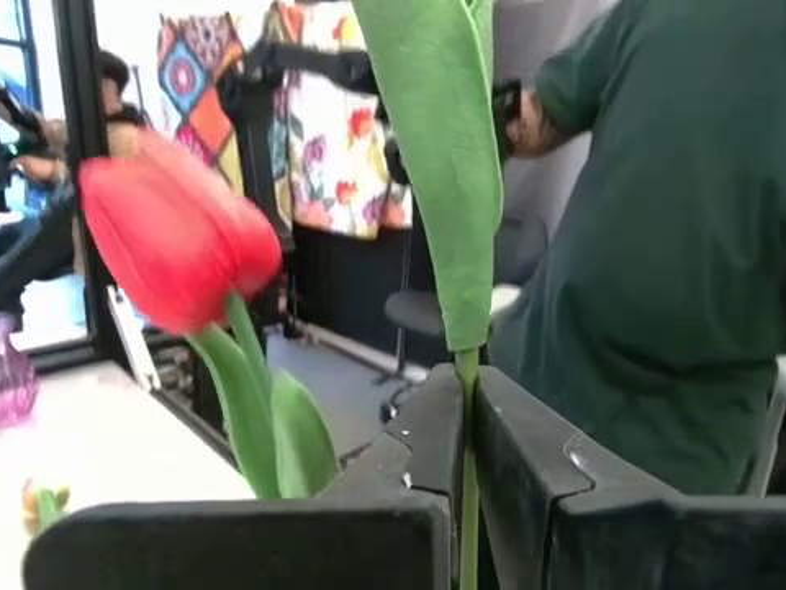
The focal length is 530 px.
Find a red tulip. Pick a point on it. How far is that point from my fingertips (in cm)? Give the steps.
Where the fingertips would meet: at (467, 393), depth ≈ 11.0 cm
Red tulip: at (185, 238), depth ≈ 10.8 cm
Ahead = object depth - fingertip depth = 10.8 - 11.0 = -0.2 cm
Right of the fingertips ≈ -5.8 cm
Down from the fingertips ≈ -3.2 cm
Distance = √(ahead² + right² + down²) = √((-0.2)² + (-5.8)² + (-3.2)²) = 6.6 cm
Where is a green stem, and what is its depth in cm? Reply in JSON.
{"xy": [469, 354], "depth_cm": 10.0}
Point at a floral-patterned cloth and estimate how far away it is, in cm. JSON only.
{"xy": [349, 202], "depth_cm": 266.4}
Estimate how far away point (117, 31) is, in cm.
344.6
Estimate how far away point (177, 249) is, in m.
0.107
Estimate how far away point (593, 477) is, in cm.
6.2
